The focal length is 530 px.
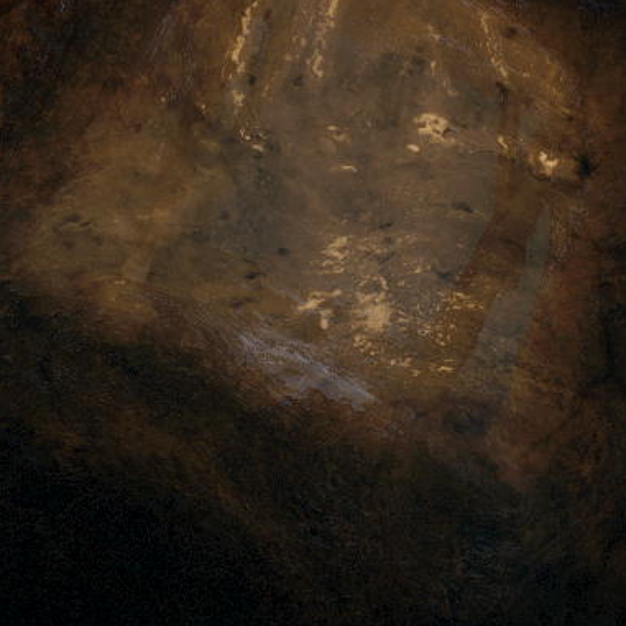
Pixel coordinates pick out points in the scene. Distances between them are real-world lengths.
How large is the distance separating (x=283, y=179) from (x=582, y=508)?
8.90 m

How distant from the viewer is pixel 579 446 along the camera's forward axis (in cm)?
469

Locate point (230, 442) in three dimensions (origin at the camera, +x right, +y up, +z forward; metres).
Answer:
(-0.64, -0.99, 4.34)

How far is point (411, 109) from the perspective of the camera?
33.9 feet

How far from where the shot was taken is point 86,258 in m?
6.63

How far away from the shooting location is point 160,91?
5863 millimetres

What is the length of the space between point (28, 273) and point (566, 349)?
5429 mm

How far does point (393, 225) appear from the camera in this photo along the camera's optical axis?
11.6 meters

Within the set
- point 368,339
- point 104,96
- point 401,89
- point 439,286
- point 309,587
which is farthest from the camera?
point 439,286

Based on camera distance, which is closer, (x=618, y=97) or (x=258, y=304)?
(x=618, y=97)

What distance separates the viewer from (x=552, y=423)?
5.37 meters

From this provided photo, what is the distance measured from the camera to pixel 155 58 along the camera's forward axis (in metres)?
5.31

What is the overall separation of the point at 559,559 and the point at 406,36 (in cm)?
663

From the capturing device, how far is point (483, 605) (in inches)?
150

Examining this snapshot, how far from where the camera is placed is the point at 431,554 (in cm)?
435

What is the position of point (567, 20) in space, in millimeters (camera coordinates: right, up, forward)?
(2329, 2659, 4409)

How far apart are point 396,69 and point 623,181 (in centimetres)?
632

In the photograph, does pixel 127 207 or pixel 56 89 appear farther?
pixel 127 207

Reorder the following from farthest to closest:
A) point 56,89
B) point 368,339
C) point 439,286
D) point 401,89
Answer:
point 439,286
point 401,89
point 368,339
point 56,89

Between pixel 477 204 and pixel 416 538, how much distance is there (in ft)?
27.1

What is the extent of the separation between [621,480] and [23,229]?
5.81 m

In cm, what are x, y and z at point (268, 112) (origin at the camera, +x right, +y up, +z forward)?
(-96, 433, 1087)

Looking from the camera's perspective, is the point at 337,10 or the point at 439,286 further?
the point at 439,286
